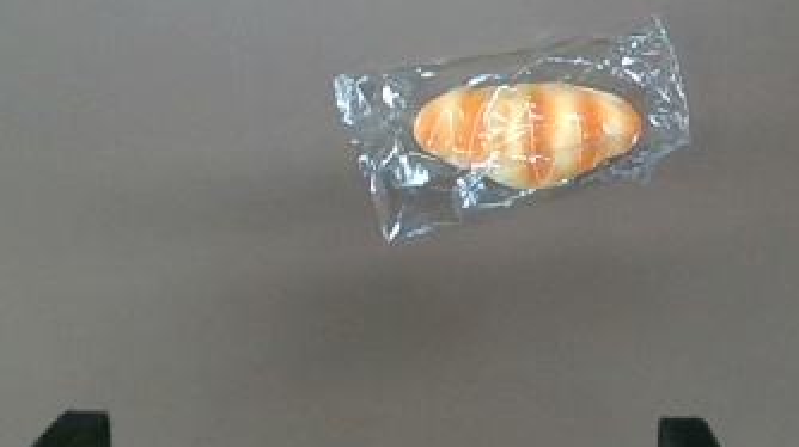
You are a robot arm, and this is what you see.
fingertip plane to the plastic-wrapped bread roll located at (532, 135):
35.1 cm.
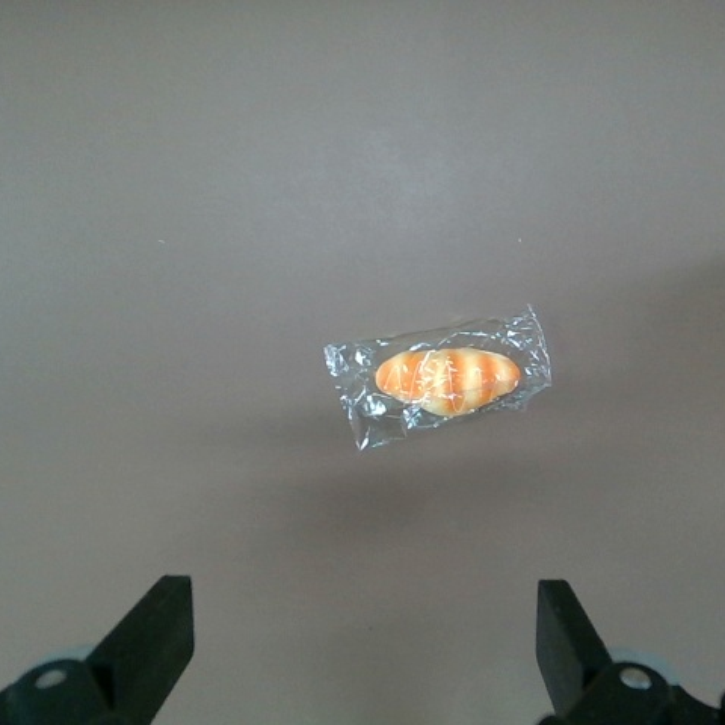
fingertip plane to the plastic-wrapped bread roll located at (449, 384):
35.0 cm.
